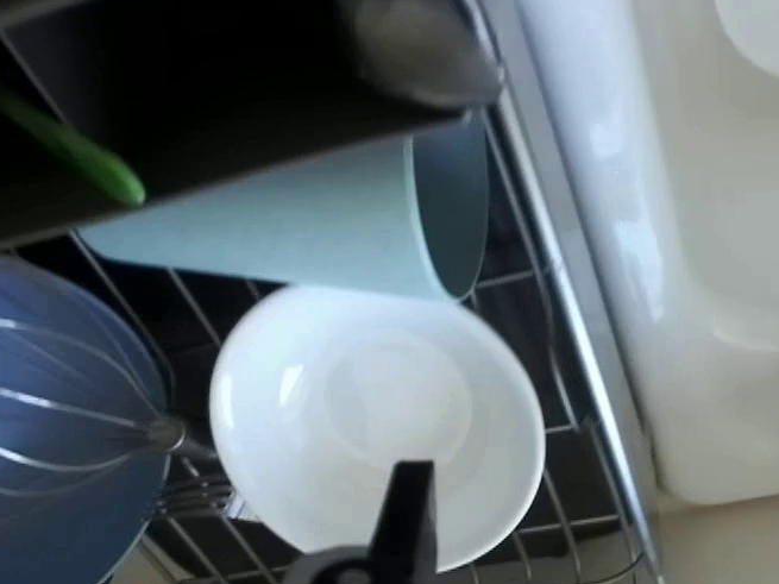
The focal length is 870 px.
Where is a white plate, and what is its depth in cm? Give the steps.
Location: (369, 382)
Endpoints: (209, 407), (544, 448)
Apparent size = sqrt((544 - 209)^2 + (448 - 407)^2) = 337 px
Physical size ≈ 13.8 cm
Distance = focal length * physical size / apparent size = 870 * 13.8 / 337 = 35.6 cm
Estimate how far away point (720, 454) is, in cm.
49.3
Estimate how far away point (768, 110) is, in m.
0.365
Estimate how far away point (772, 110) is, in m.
0.365
